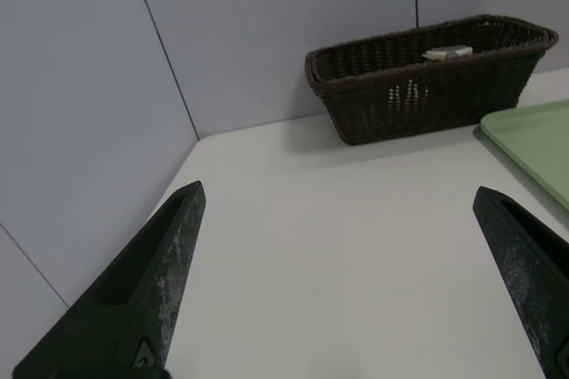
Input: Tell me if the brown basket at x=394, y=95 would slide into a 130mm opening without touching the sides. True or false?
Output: False
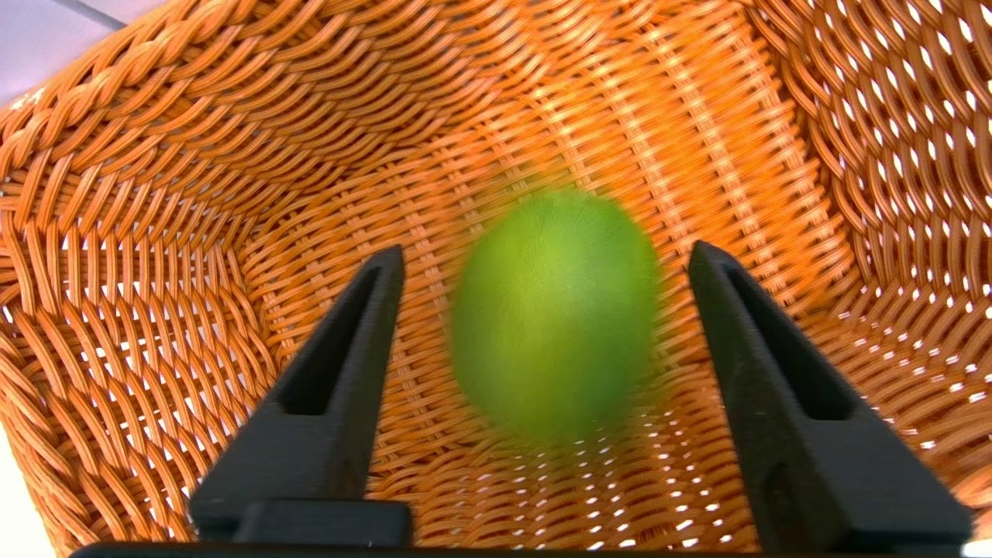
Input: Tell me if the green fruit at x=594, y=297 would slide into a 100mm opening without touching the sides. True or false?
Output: True
